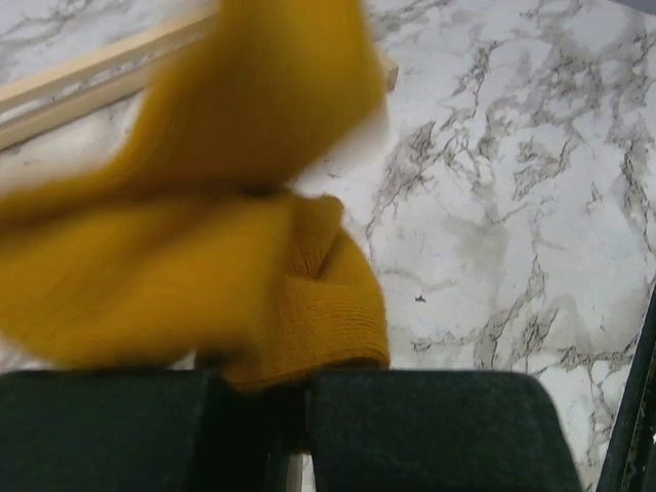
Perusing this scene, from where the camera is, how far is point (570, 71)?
1.314ft

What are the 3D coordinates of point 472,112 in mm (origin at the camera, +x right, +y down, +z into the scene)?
(129, -128, 368)

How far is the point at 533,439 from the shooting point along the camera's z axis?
0.030 metres

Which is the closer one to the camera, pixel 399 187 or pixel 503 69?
pixel 399 187

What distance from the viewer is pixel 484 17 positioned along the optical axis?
437mm

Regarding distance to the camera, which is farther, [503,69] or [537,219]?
[503,69]

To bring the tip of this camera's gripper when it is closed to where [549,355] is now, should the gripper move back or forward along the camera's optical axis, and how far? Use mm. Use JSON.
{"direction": "forward", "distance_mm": 116}

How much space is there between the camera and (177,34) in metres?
0.344

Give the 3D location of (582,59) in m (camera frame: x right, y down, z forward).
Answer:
(0.259, -0.197, 0.409)

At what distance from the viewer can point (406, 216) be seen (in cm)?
31.2

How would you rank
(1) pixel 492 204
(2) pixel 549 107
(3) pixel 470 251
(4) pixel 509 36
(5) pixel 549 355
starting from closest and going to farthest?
(5) pixel 549 355
(3) pixel 470 251
(1) pixel 492 204
(2) pixel 549 107
(4) pixel 509 36

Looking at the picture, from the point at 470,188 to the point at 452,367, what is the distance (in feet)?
0.485

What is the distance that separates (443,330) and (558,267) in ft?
0.345

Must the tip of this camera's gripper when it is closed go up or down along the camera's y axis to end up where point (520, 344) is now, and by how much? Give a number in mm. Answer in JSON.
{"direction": "down", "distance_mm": 44}

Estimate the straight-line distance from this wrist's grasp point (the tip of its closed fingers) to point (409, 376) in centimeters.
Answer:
11.7

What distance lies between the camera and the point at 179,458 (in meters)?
0.031

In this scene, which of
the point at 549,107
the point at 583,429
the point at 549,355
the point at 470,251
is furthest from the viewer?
the point at 549,107

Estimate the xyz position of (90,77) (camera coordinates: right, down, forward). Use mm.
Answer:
(-204, -148, 337)

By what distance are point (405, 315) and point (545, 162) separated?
19.2 centimetres

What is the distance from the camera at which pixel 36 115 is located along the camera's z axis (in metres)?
0.321

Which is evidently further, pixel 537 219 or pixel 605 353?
pixel 537 219

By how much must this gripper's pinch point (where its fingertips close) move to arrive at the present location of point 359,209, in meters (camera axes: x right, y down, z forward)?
(0.028, -0.051, 0.164)

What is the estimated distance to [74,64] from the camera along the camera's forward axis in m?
0.315

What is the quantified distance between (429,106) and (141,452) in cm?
38.6

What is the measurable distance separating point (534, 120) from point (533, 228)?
0.393 ft

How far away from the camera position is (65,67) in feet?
1.026

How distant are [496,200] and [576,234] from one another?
0.214 ft
